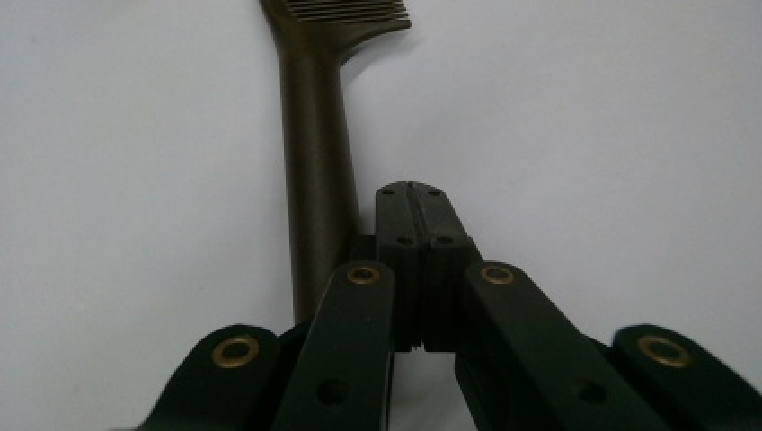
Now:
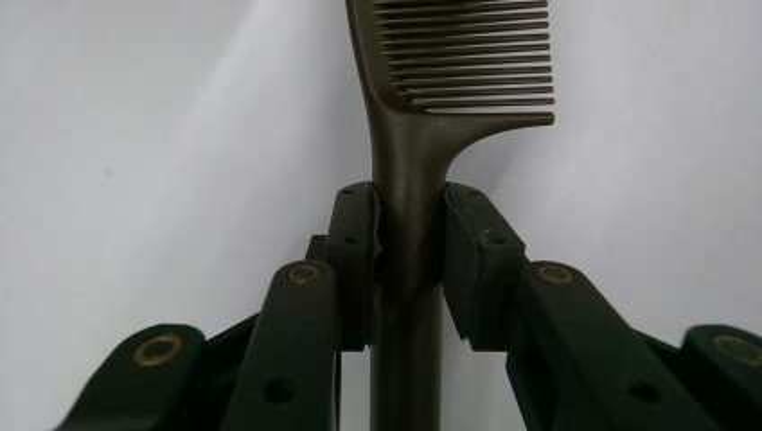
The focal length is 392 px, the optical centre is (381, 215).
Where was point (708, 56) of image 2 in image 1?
[622, 39]
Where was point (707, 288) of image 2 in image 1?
[612, 240]
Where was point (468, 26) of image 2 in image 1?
out of view
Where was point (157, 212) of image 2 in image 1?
[65, 80]
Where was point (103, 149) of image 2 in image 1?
[38, 19]
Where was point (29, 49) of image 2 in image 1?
out of view
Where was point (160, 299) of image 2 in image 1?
[28, 159]
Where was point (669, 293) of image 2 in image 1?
[572, 239]
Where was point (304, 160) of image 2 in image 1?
[229, 59]
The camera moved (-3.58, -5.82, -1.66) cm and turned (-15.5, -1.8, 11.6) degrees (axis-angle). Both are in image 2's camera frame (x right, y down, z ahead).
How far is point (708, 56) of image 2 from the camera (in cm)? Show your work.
In image 1: (622, 39)
Lens distortion: small
Without the rotation = (622, 39) rotated by (15.5, 1.8, -11.6) degrees = (630, -178)
Shift in y = -178 − 56 = -234 px
Pixels from centre = -178 − 215 = -393 px
Depth = (focal length × move down − pixels from centre × move ahead) / shift = (392 × (-5.82) − (-393) × (-1.66)) / (-234) = (-2281.44 − 652.38) / (-234) = -2933.82 / (-234) = 12.5 cm
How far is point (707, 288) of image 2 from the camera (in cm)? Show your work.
In image 1: (612, 240)
Lens distortion: small
Without the rotation = (612, 240) rotated by (15.5, 1.8, -11.6) degrees = (627, 81)
Shift in y = 81 − 288 = -207 px
Pixels from centre = 81 − 215 = -134 px
Depth = (focal length × move down − pixels from centre × move ahead) / shift = (392 × (-5.82) − (-134) × (-1.66)) / (-207) = (-2281.44 − 222.44) / (-207) = -2503.88 / (-207) = 12.1 cm
